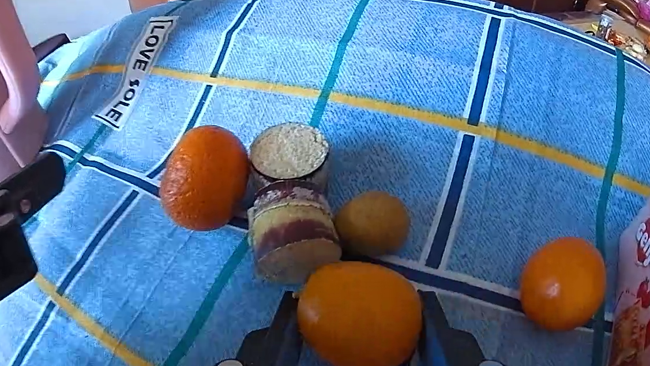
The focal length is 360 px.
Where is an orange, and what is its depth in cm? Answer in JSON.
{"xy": [360, 313], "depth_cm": 9.7}
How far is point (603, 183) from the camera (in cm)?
15.0
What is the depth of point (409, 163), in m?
0.17
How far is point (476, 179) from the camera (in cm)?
16.3
